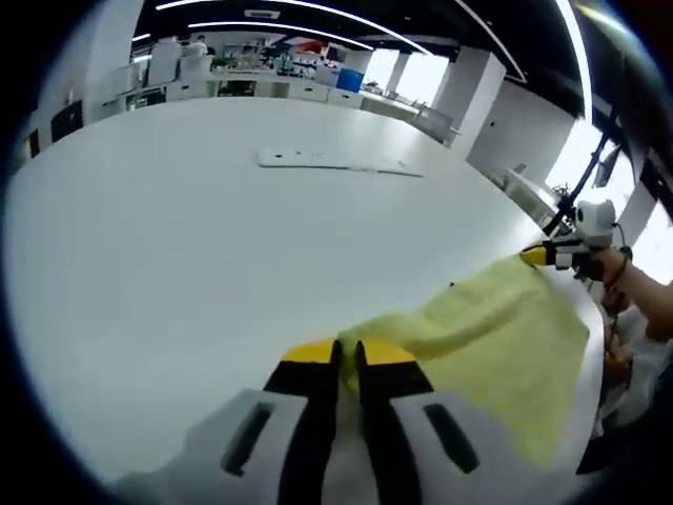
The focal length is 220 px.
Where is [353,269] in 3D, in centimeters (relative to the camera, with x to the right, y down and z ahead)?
(0.6, 1.7, 17.3)

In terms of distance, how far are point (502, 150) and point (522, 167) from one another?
1.76 metres

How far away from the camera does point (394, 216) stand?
25.1cm

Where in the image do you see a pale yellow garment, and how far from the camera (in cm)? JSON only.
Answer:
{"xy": [494, 338], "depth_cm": 15.0}

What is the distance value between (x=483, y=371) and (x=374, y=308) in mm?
101

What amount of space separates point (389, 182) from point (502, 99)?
513.4 centimetres

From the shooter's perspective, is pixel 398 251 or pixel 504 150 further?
pixel 504 150

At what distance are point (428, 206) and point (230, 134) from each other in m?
0.35

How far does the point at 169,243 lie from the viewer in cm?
13.4

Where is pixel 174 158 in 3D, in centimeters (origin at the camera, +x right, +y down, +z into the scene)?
(-23.6, -12.3, 21.9)

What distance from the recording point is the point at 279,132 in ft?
1.20

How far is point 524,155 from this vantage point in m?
3.02

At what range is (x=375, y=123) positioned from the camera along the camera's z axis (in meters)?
0.67

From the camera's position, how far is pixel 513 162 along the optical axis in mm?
3260

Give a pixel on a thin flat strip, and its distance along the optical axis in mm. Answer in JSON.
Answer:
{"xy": [337, 163], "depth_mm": 314}

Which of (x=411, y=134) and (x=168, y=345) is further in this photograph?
(x=411, y=134)

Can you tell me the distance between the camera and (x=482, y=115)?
306.5 cm

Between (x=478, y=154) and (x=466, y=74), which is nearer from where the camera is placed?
(x=466, y=74)

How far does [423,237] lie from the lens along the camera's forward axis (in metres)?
0.24

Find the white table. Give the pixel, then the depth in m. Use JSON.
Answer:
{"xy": [158, 242], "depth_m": 0.131}
